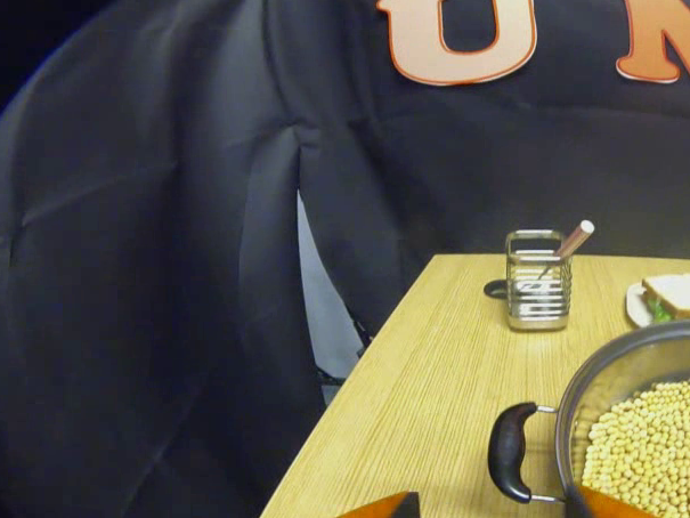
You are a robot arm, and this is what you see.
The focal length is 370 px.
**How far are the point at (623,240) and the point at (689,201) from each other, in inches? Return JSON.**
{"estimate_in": 6.3}

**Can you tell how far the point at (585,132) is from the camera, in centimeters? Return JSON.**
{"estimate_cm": 46.8}

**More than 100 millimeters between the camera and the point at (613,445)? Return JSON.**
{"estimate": true}

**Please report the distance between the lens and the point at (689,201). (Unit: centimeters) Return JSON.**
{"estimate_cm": 42.2}

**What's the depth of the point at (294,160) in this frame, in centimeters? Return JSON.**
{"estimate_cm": 72.0}

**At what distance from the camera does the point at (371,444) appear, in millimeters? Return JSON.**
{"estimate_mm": 259}

